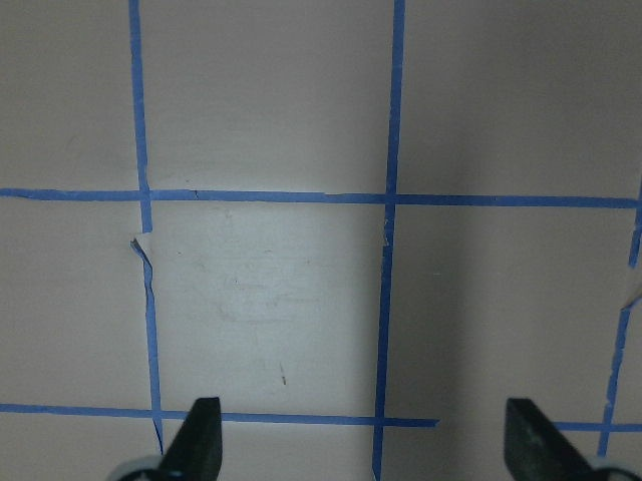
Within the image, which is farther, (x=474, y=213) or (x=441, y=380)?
(x=441, y=380)

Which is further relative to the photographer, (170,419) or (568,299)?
(170,419)

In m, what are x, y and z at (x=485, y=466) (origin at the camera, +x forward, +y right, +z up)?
(0.508, 0.176, -0.245)

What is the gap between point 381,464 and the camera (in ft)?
1.676

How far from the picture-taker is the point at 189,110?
44.2 centimetres

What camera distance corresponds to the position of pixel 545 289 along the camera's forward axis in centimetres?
46.6

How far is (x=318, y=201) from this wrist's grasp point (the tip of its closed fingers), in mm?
311

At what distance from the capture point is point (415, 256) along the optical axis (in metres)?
0.463

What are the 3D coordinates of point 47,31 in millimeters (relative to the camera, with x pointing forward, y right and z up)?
(431, -257, 197)

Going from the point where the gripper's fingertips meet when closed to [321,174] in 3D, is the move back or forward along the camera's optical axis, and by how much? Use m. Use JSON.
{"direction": "forward", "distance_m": 0.290}

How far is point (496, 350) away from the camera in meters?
0.481

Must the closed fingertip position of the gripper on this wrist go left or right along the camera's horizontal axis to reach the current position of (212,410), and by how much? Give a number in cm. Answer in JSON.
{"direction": "left", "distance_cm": 4.5}

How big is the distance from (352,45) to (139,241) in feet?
0.919

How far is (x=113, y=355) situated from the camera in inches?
19.46

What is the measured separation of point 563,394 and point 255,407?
326 mm

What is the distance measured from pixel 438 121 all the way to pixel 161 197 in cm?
27.8

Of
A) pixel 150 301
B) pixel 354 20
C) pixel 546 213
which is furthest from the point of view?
pixel 150 301

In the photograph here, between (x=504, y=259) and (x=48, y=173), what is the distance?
1.502 feet

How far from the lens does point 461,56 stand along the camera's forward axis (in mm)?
425

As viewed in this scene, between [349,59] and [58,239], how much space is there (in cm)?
33.9

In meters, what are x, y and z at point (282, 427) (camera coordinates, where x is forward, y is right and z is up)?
(0.505, -0.045, -0.201)

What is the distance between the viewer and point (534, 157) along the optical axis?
441 mm

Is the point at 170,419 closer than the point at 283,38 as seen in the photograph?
No

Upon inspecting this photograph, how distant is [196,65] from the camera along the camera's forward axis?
434mm

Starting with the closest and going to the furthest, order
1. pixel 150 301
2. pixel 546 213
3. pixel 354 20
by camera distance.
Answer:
pixel 354 20, pixel 546 213, pixel 150 301

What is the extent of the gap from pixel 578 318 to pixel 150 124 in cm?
46.5

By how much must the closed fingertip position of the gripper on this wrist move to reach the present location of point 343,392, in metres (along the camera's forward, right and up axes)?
(0.335, 0.009, -0.102)
